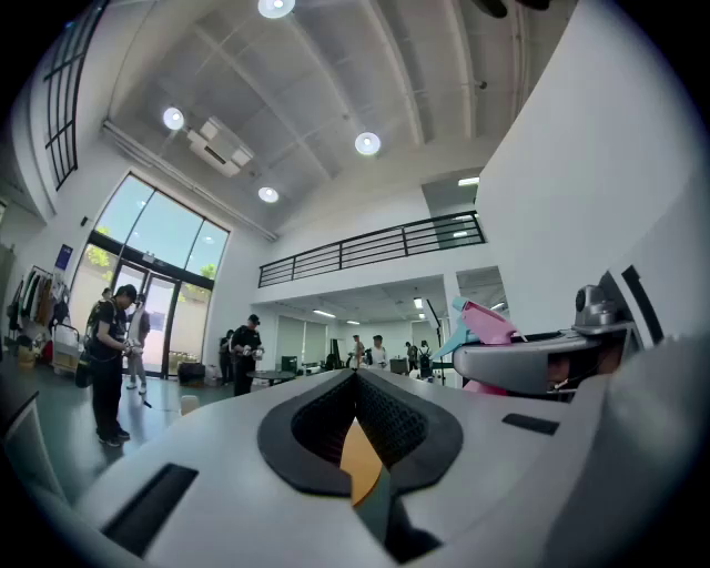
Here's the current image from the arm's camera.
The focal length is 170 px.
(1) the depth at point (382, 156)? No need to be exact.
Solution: Maybe 150 in.
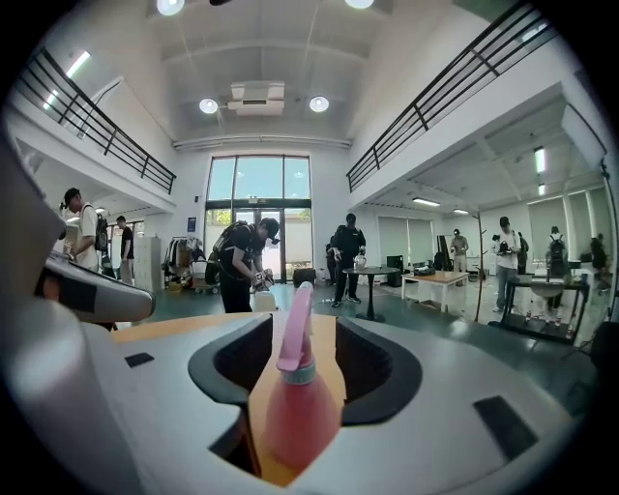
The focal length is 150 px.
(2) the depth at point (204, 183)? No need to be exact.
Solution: Maybe 145 in.
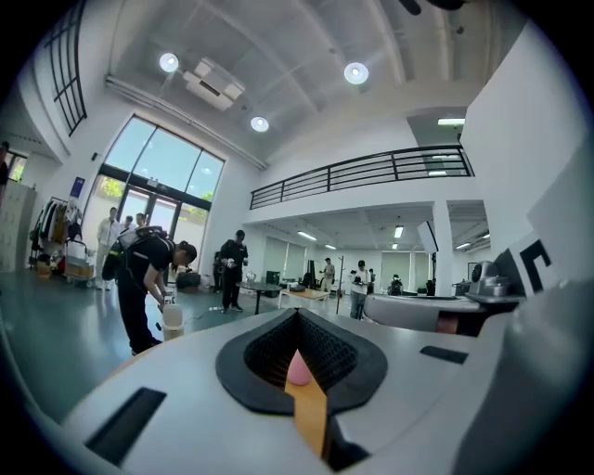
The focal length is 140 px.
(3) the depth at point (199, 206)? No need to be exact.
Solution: Maybe 138 in.
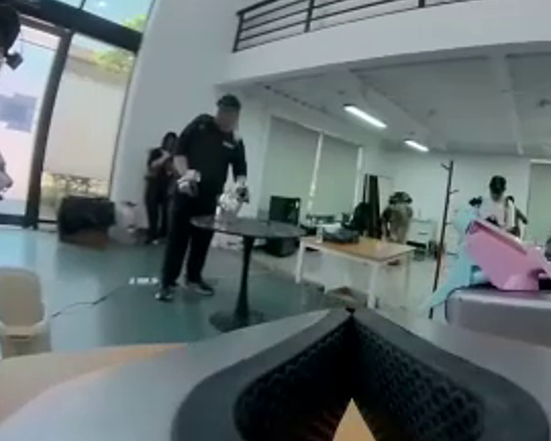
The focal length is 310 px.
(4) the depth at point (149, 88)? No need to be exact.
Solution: Maybe 140 in.
